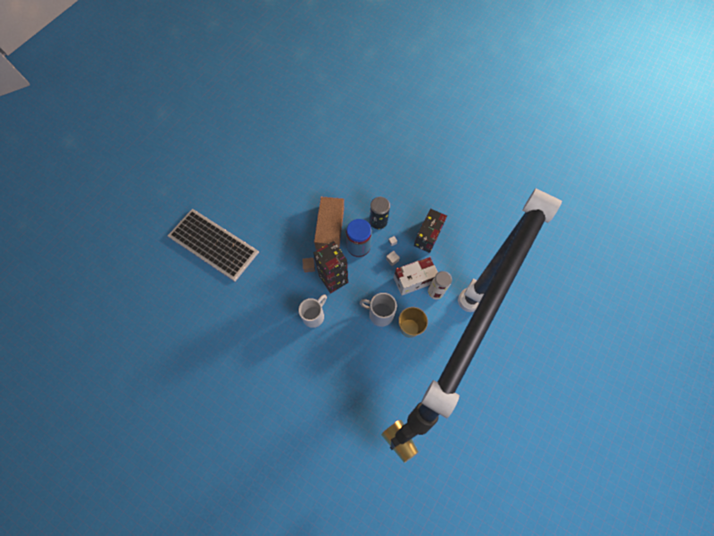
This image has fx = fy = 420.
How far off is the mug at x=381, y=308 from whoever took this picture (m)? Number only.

1.37

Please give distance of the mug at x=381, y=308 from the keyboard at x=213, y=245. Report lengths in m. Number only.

0.62

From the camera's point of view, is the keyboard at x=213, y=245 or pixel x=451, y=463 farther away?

keyboard at x=213, y=245

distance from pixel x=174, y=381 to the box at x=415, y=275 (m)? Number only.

0.82

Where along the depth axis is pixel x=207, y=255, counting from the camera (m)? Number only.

1.42

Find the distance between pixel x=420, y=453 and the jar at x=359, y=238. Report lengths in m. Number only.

0.67

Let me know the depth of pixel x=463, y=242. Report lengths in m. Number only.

1.46

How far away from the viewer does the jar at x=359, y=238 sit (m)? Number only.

1.31

